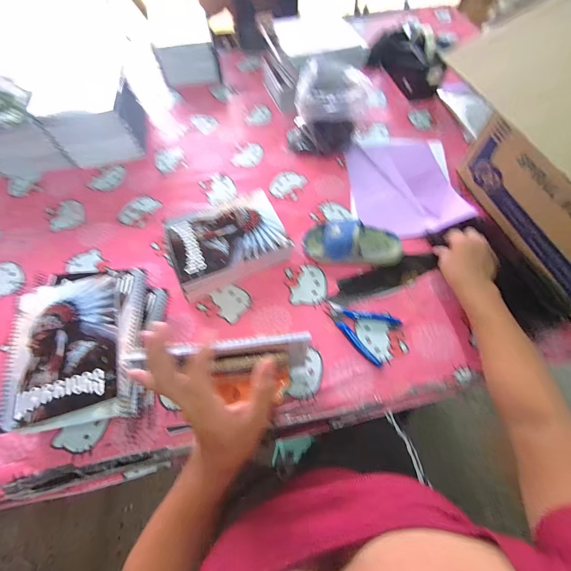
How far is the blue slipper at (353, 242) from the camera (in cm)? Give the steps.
Opposite edges: (303, 240), (402, 246)
True size parallel to the image plane ≈ 18.1 cm
Size in the image = √((402 - 303)² + (246 - 240)²) = 99 px
Focal length ≈ 290 px
Depth = focal length · true size / size in the image = 290 · 18.1 / 99 = 53.0 cm
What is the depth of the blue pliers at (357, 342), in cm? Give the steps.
Opposite edges: (327, 301), (380, 367)
True size parallel to the image plane ≈ 14.0 cm
Size in the image = √((380 - 327)² + (367 - 301)²) = 85 px
Depth = focal length · true size / size in the image = 290 · 14.0 / 85 = 47.8 cm
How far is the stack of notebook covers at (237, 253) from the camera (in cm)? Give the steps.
Opposite edges: (172, 267), (279, 219)
True size parallel to the image plane ≈ 21.8 cm
Size in the image = √((279 - 172)² + (267 - 219)²) = 117 px
Depth = focal length · true size / size in the image = 290 · 21.8 / 117 = 54.0 cm
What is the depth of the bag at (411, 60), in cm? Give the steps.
Opposite edges: (381, 34), (442, 82)
True size parallel to the image plane ≈ 20.9 cm
Size in the image = √((442 - 381)² + (82 - 34)²) = 78 px
Depth = focal length · true size / size in the image = 290 · 20.9 / 78 = 77.7 cm
